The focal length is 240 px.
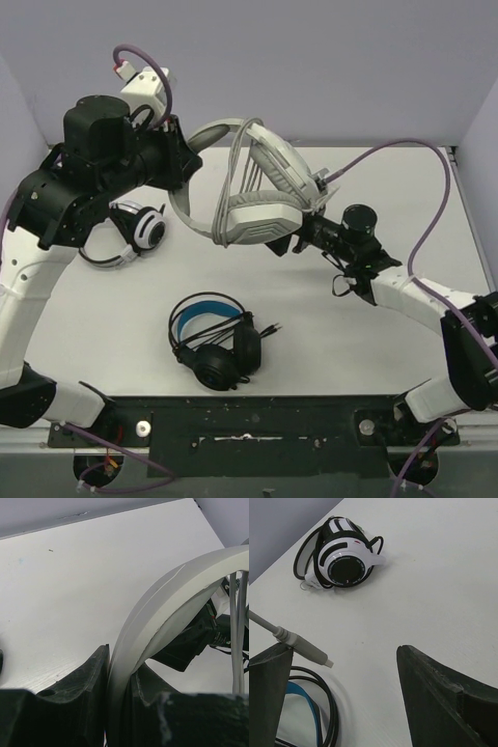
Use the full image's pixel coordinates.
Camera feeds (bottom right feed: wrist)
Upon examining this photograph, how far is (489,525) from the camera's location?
0.42 m

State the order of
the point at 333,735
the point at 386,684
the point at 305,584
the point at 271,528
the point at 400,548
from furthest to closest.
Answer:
the point at 271,528 → the point at 305,584 → the point at 400,548 → the point at 386,684 → the point at 333,735

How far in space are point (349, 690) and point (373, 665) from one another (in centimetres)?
5.1

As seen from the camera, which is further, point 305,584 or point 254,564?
point 254,564

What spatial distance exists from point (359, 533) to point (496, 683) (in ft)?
1.01

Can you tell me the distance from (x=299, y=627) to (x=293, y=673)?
0.10 m

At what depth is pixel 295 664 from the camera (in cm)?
42.5

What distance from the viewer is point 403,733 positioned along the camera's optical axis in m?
0.30

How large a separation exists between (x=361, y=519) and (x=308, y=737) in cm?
48.5

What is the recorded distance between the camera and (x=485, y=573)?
0.38 m

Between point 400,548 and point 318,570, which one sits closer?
point 318,570

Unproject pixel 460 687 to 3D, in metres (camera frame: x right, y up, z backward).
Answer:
(0.029, -0.022, -0.086)

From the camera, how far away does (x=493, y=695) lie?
0.08 metres

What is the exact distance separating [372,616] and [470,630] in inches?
6.05

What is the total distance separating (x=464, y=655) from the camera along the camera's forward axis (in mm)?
324

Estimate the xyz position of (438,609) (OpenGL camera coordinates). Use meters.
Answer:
(0.096, 0.020, -0.374)

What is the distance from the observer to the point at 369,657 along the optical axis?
375 millimetres

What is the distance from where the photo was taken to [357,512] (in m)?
0.61

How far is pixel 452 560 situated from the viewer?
1.354 feet

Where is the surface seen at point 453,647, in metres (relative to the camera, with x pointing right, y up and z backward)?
(0.104, -0.033, -0.335)

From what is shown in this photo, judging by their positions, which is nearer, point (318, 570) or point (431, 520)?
point (318, 570)

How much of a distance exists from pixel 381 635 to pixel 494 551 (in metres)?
0.21

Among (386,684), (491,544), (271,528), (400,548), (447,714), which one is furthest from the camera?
(271,528)
